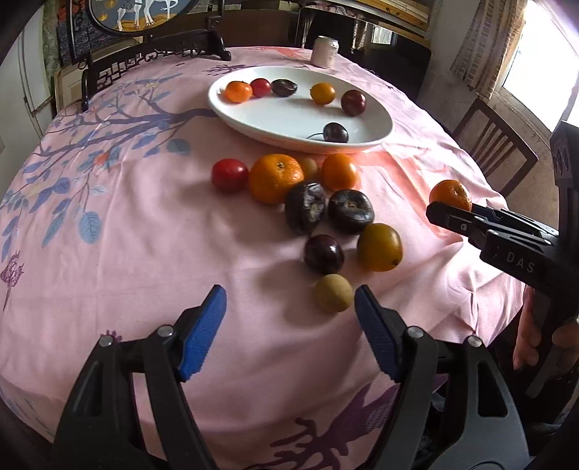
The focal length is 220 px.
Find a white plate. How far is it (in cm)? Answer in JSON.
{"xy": [272, 119], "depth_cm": 25.8}
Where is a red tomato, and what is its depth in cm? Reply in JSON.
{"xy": [230, 175], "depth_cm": 17.3}
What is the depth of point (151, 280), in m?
0.135
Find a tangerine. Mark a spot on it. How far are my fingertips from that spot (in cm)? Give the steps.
Where the fingertips would meet: at (289, 287), depth ~ 13.1 cm
Tangerine: at (274, 173), depth ~ 16.6 cm
Forward = object depth - fingertip depth = 16.6 - 13.1 = 3.5 cm
Right of the fingertips ~ -1.1 cm
Down from the fingertips ~ -7.7 cm
Straight-line distance = sqrt(forward**2 + right**2 + down**2) = sqrt(3.5**2 + (-1.1)**2 + (-7.7)**2) = 8.5 cm
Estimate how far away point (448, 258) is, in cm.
16.8
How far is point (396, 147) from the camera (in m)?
0.280
